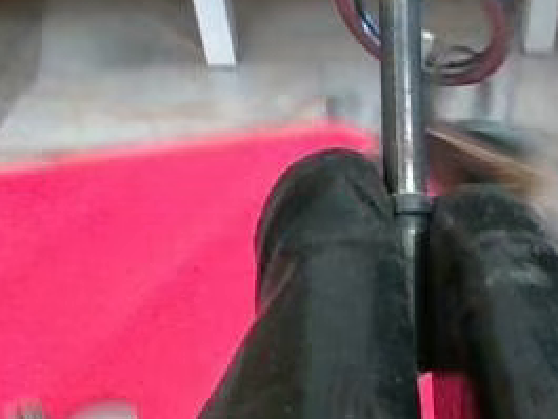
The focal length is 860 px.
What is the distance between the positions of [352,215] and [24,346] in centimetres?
23.7

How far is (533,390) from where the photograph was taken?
0.194 ft

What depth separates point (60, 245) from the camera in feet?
1.054

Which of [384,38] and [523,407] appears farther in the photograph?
[384,38]

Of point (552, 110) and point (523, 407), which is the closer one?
point (523, 407)

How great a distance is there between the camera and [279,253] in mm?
78

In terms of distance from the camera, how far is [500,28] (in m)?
0.129

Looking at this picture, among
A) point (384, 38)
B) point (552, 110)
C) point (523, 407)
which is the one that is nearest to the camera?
point (523, 407)

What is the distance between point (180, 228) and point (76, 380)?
0.219 ft

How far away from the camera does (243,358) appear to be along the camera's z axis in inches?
2.67

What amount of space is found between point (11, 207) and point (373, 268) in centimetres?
28.7

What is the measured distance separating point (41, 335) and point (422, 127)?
0.221 metres

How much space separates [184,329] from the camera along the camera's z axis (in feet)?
0.947

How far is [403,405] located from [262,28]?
1.087 metres

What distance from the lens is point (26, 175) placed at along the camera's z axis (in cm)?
34.7

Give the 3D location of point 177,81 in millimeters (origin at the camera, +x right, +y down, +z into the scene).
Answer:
(-123, -159, 1073)

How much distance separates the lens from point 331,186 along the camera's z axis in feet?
0.275

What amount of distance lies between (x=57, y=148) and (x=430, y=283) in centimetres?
97.3

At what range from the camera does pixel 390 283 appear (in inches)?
2.77

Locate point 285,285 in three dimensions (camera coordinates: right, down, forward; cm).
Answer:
(0.1, 0.6, 7.1)

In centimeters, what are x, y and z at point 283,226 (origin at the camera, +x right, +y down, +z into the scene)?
(0.0, 0.2, 8.2)

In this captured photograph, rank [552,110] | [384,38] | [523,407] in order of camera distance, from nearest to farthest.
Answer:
[523,407] → [384,38] → [552,110]
